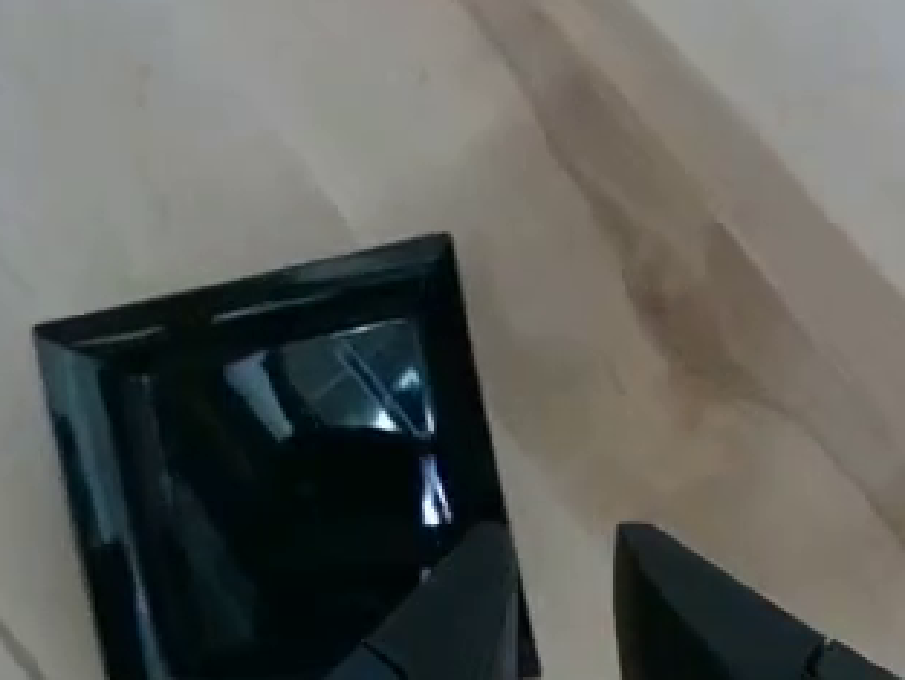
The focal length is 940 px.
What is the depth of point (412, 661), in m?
0.07
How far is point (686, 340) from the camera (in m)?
0.14
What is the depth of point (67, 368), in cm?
13.5
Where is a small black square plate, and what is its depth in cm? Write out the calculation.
Location: (264, 400)
Edge pixels: (79, 538), (490, 445)
Size in pixels = sqrt((490 - 79)^2 + (538 - 445)^2) = 421 px
Physical size ≈ 6.2 cm
Distance = focal length * physical size / size in pixels = 940 * 6.2 / 421 = 13.8 cm
